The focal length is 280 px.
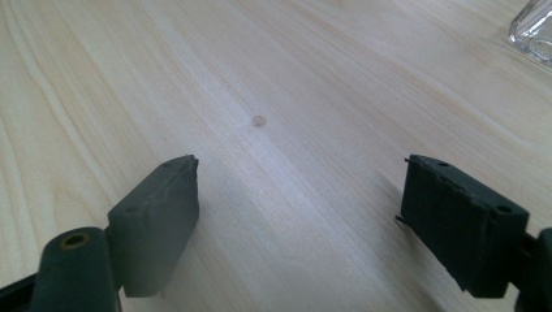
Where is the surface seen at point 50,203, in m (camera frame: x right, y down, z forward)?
(-0.087, 0.019, 0.109)

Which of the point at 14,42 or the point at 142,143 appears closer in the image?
the point at 142,143

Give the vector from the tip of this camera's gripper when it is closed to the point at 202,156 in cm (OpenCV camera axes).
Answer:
(-3.9, -0.6, 0.5)

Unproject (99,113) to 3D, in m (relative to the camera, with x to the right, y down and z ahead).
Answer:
(-0.081, -0.019, 0.130)

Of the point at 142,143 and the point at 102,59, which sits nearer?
the point at 142,143

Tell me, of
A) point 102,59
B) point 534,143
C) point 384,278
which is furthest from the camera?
point 102,59

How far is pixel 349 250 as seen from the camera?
0.099 m

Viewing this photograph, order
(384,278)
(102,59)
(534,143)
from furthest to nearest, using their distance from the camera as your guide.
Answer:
1. (102,59)
2. (534,143)
3. (384,278)

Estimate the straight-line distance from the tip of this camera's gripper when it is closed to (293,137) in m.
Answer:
0.017

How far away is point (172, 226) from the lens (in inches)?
2.92

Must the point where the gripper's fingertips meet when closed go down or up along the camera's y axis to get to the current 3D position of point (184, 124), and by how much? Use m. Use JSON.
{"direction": "up", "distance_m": 0.021}

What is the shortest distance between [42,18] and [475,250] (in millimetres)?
232

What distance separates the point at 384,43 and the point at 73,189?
6.33 inches

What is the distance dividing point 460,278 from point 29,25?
0.768ft

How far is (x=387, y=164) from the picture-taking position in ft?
0.377

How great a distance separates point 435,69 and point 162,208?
0.141 m

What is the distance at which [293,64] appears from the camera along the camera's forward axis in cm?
14.3

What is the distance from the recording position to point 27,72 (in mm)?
144

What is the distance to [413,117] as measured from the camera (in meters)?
0.126

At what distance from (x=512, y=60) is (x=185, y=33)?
0.172 metres

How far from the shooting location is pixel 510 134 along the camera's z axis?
121 millimetres

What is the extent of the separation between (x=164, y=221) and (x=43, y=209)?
7.2 centimetres

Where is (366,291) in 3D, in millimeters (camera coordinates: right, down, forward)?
(30, 45, 92)

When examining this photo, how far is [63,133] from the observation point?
4.92 inches

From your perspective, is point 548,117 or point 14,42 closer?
point 548,117

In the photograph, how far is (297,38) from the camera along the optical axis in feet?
0.501

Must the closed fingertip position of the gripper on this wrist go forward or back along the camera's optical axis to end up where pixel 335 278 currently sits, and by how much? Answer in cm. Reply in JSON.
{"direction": "back", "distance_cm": 1.8}
